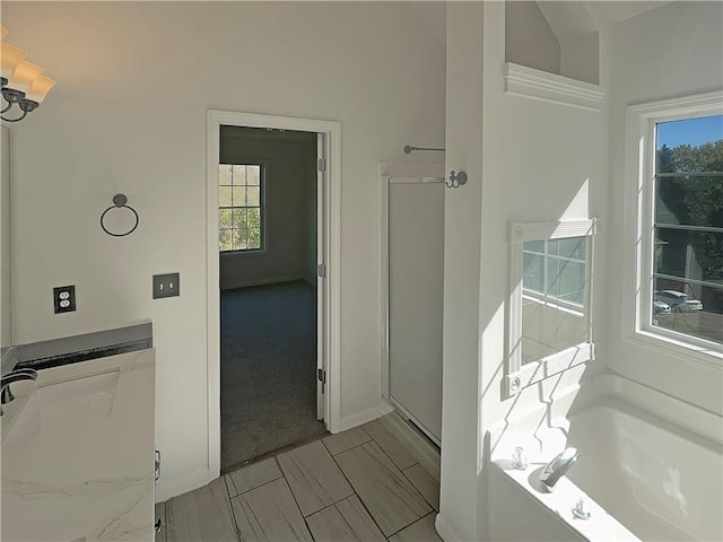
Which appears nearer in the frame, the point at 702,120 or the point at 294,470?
the point at 702,120

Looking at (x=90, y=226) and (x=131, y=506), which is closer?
(x=131, y=506)

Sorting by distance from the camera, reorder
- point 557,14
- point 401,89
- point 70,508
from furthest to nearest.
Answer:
point 401,89
point 557,14
point 70,508

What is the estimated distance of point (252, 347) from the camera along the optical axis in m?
4.42

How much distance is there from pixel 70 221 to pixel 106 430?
3.70 feet

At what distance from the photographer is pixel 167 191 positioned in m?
2.12

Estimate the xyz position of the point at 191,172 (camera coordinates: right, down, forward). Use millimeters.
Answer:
(-883, -513, 2178)

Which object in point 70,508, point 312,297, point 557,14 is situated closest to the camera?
point 70,508

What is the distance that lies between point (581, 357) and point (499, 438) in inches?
28.7

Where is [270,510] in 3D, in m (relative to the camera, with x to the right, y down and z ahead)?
(-0.47, 1.25, 2.18)

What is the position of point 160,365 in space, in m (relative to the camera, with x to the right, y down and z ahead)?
(-1.05, 0.49, 2.20)

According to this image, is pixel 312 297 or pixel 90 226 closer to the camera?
pixel 90 226

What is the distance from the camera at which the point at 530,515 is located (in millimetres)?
1628

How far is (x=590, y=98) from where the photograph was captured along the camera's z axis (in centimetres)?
212

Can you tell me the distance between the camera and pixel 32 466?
1036mm

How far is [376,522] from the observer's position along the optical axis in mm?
2102

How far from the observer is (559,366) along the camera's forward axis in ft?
6.89

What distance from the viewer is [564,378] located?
84.9 inches

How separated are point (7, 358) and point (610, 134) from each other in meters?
3.05

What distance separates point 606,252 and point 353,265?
151 cm

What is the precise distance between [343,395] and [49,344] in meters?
1.71

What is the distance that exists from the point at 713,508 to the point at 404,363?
167cm

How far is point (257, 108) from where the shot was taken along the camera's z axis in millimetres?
2338
